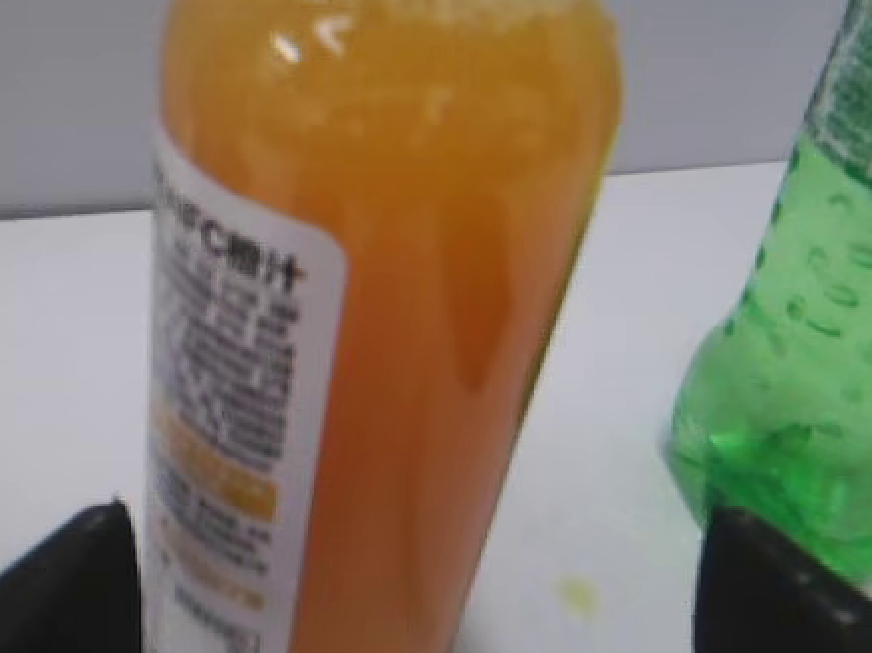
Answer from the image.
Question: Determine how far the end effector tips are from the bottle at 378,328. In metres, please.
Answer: Distance is 0.039 m.

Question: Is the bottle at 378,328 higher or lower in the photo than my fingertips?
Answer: In the photo, the bottle at 378,328 appears higher than the fingertips.

